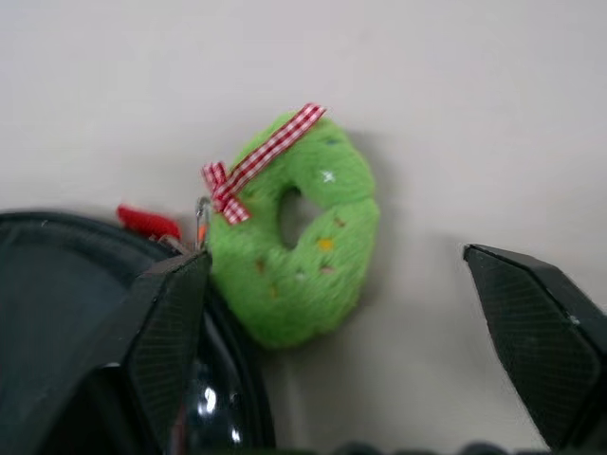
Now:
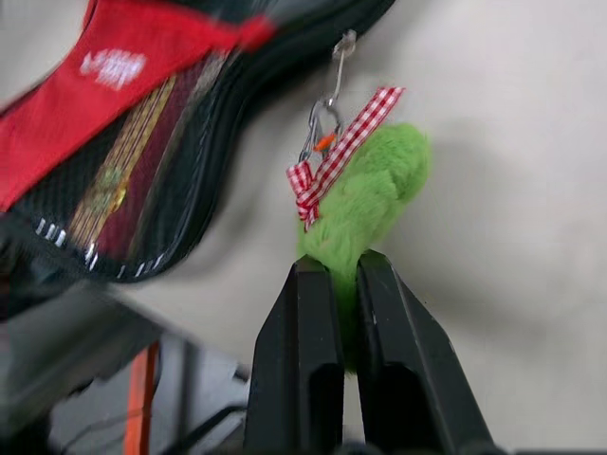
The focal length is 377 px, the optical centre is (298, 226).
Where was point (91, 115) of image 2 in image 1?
out of view
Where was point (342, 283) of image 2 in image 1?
moved
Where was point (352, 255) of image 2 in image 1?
moved
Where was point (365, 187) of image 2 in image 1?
moved
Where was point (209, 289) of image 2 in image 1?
out of view
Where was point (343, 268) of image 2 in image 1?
moved
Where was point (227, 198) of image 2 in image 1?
out of view
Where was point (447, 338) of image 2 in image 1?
on the gripper
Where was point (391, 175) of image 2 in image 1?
moved
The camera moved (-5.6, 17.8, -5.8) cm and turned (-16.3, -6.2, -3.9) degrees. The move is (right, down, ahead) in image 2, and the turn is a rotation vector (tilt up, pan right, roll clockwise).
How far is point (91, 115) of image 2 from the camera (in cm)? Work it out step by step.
Same point in image 1: out of view, so can't triangulate
Depth ~ 18.5 cm
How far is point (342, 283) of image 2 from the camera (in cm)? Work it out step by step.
Same point in image 1: it moved, so can't triangulate
Depth ~ 8.1 cm
